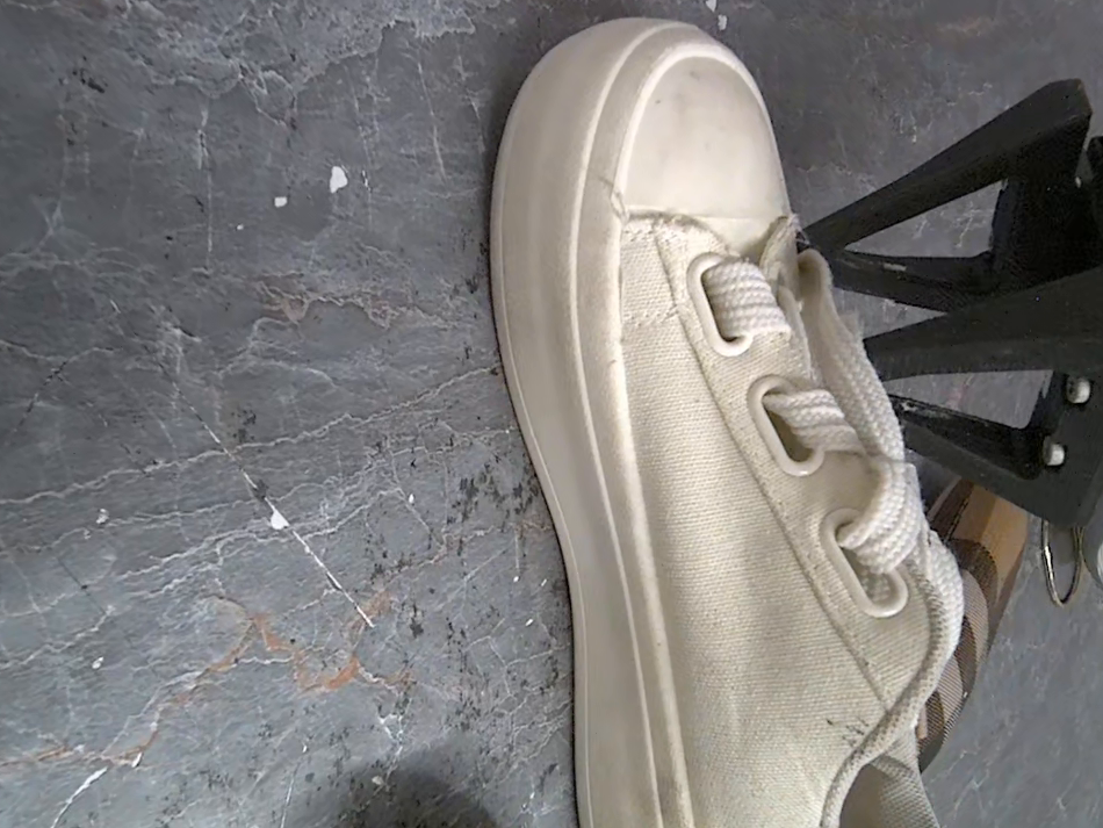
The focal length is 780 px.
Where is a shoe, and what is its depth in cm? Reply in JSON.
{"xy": [763, 578], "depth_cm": 19.2}
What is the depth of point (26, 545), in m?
0.15
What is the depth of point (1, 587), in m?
0.15
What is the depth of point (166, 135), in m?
0.16
